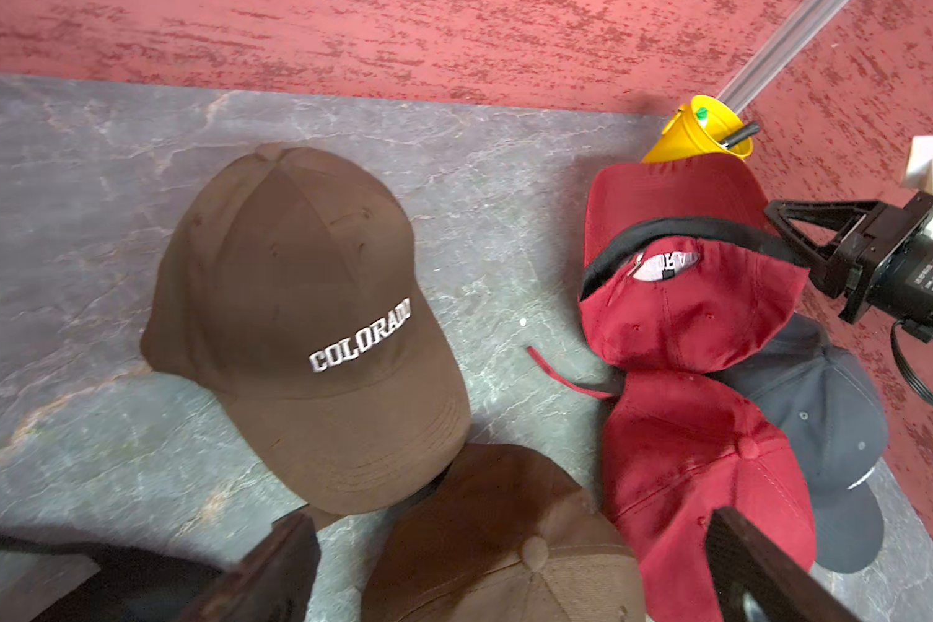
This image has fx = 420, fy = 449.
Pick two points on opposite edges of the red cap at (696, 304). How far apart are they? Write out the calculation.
Actual span: about 18.5 cm
Edges: (582, 300), (795, 309)
Span in the image = sqrt((795 - 582)^2 + (309 - 300)^2) = 213 px
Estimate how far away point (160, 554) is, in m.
0.241
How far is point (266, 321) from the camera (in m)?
0.245
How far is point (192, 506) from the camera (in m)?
0.264
